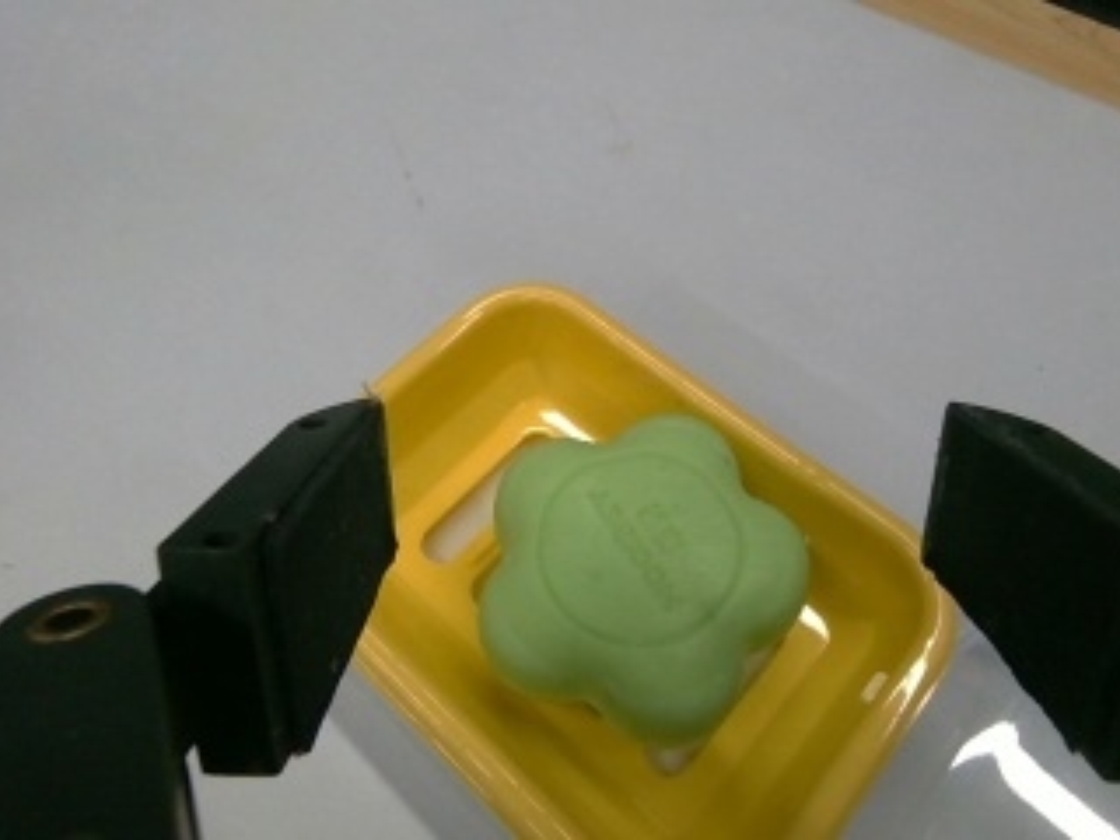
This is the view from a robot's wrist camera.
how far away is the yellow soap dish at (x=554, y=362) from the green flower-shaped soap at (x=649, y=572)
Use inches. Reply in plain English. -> The 3D distance between the green flower-shaped soap at (x=649, y=572) and the yellow soap dish at (x=554, y=362) comes to 2.8 inches.
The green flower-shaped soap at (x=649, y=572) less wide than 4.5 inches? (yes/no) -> Yes
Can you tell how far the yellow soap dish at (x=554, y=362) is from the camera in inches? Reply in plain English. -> The yellow soap dish at (x=554, y=362) lies at roughly 7.6 inches from the camera.
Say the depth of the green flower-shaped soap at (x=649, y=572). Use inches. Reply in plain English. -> The green flower-shaped soap at (x=649, y=572) lies at roughly 5.5 inches from the camera.
